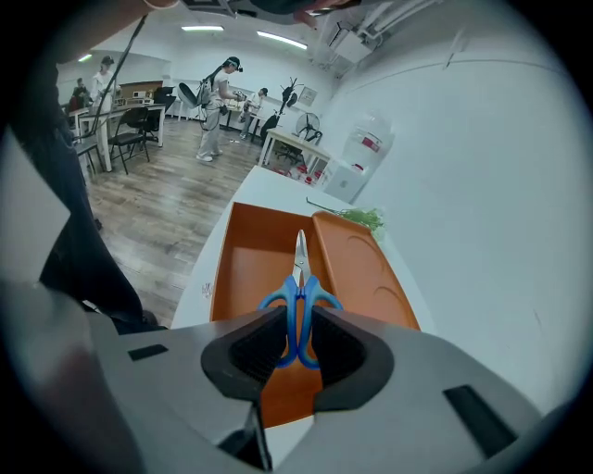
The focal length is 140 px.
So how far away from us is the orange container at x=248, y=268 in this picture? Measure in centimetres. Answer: 21
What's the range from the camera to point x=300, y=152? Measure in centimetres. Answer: 338
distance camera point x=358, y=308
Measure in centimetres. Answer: 15
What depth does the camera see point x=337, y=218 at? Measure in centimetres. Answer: 25
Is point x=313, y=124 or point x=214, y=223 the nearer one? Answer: point x=214, y=223
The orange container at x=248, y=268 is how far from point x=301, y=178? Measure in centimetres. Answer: 144
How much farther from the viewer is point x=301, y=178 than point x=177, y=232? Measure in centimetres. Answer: 56
